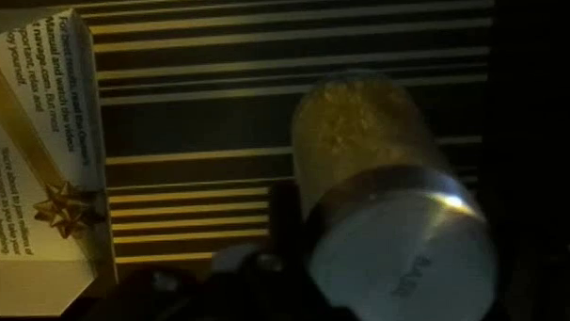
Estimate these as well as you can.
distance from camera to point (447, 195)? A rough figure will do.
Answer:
0.14 m
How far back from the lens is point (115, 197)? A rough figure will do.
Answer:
0.38 m
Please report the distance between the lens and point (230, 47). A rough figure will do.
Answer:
0.34 m
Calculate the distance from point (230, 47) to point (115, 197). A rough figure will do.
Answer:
0.11 m
